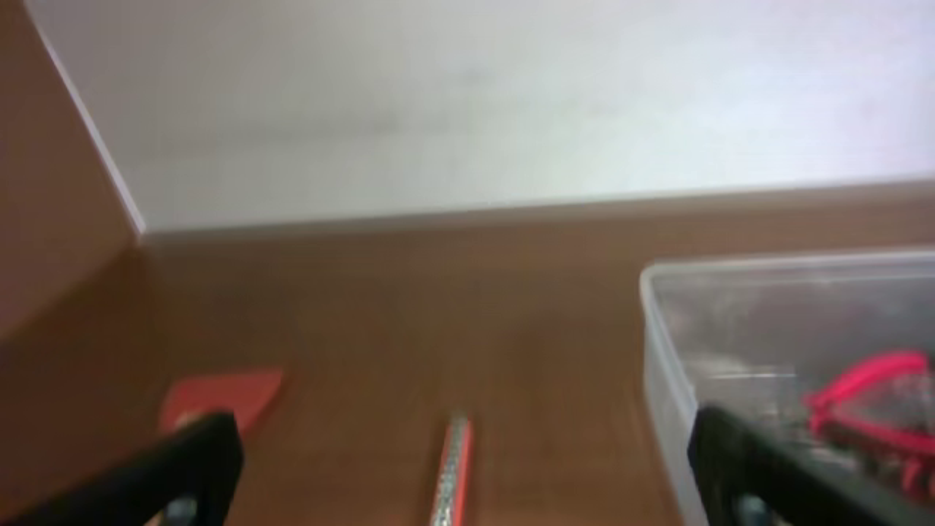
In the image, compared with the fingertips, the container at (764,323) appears higher.
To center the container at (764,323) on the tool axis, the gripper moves 20.4 cm to the right and 10.8 cm down.
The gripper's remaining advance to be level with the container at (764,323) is 20.4 cm.
